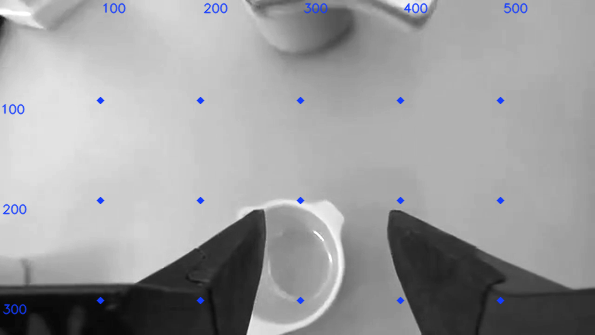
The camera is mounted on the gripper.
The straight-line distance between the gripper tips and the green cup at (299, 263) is 8.3 cm.
